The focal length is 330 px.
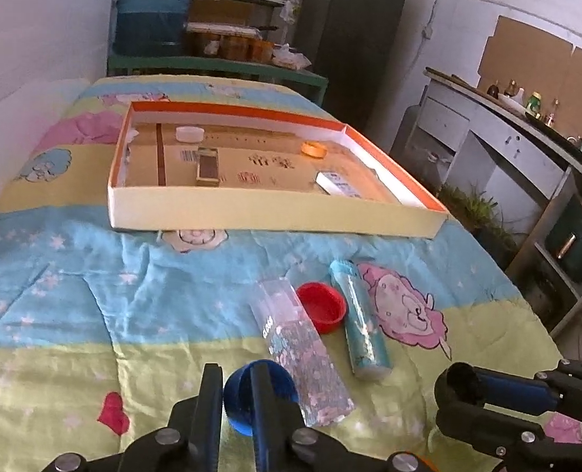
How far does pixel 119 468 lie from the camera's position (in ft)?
0.172

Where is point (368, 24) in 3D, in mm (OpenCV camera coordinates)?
(601, -1508, 1901)

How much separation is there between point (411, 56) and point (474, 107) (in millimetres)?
1178

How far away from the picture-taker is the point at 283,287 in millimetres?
173

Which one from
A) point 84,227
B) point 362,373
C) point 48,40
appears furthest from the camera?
point 48,40

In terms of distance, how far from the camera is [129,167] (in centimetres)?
25.9

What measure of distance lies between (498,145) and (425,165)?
0.527 metres

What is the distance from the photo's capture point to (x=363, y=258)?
0.805 ft

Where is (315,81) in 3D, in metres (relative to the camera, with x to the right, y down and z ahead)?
(0.114, -0.607, 1.173)

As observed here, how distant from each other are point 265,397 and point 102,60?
3.343ft

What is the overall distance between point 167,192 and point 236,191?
44 mm

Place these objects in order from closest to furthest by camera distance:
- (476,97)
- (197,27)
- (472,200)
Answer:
(197,27)
(476,97)
(472,200)

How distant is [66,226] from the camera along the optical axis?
182 mm

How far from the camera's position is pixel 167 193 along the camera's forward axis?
19.1cm

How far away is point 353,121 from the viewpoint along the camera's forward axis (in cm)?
241.0

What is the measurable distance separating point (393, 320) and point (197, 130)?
10.80 inches

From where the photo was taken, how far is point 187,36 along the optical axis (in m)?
0.984

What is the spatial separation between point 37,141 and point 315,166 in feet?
1.071

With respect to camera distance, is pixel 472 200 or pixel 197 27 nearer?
pixel 197 27

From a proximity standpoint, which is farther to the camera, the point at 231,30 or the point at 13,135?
the point at 231,30

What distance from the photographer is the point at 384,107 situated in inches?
93.76

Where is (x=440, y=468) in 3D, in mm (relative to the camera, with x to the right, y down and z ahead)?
(84, 113, 123)

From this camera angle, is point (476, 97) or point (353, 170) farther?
point (476, 97)
